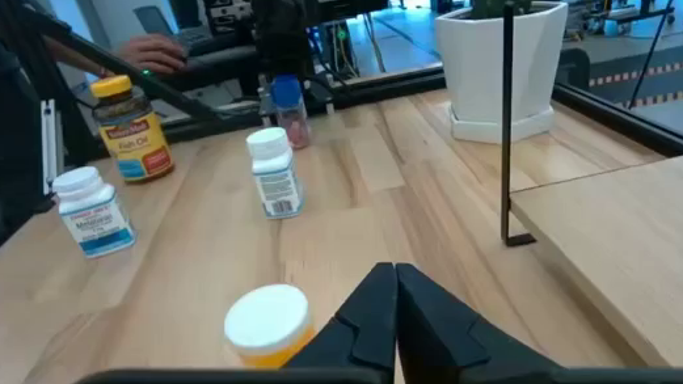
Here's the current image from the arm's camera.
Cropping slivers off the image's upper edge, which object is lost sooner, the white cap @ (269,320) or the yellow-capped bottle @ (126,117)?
the yellow-capped bottle
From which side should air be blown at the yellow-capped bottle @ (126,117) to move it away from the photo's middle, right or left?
right
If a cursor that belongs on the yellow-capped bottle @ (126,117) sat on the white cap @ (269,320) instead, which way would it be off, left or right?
right
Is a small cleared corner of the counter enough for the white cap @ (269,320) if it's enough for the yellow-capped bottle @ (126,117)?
yes
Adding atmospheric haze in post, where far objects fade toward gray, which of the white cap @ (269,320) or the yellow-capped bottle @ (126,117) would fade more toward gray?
the yellow-capped bottle
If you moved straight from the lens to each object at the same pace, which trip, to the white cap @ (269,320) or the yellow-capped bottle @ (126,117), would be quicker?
the white cap
